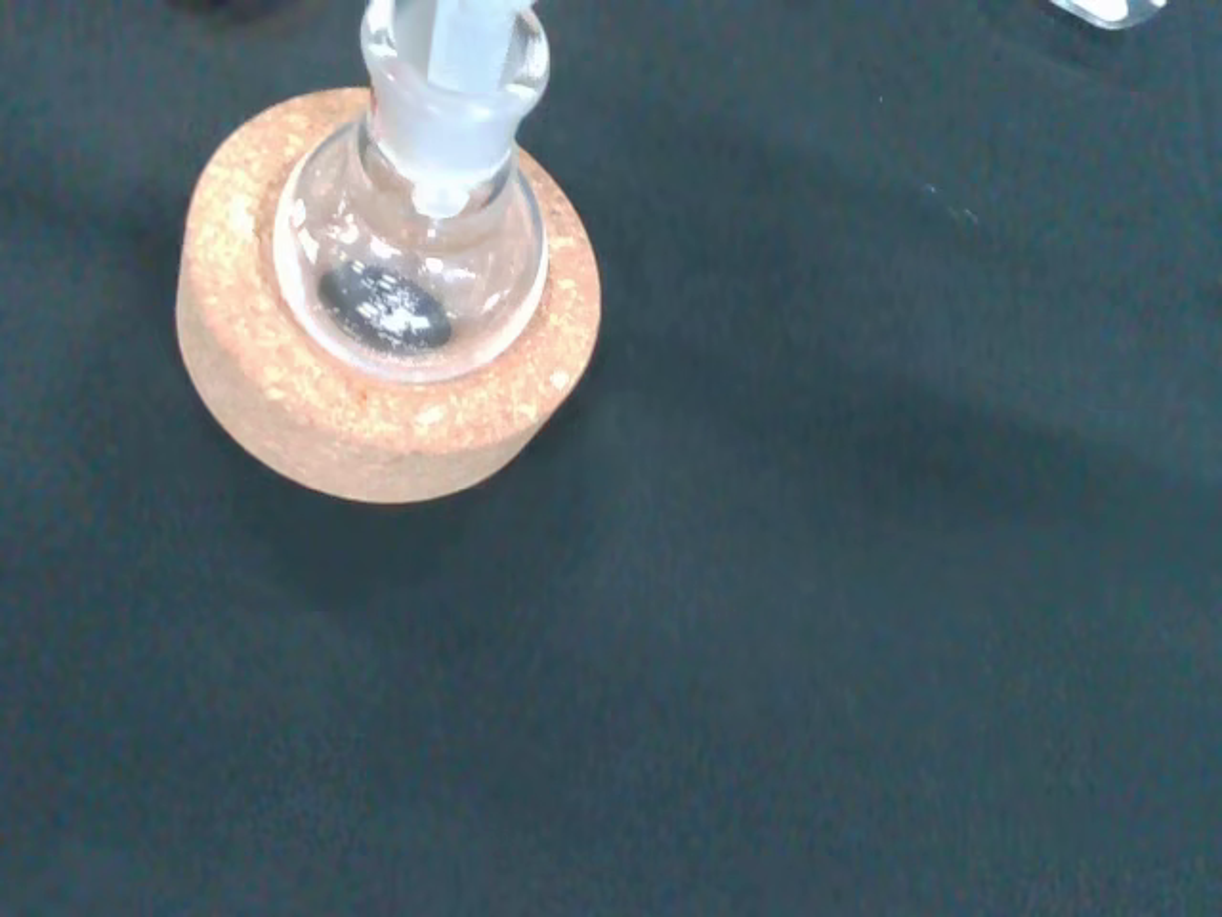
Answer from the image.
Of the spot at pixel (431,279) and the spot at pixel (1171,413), the spot at pixel (431,279) is higher.
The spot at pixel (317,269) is 34mm above the table.
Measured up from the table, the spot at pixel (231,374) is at 23mm.
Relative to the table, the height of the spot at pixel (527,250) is 42mm.
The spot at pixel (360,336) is 32mm above the table.
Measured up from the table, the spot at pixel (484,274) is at 42mm.
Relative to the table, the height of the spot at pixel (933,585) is 0mm.
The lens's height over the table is 218mm.
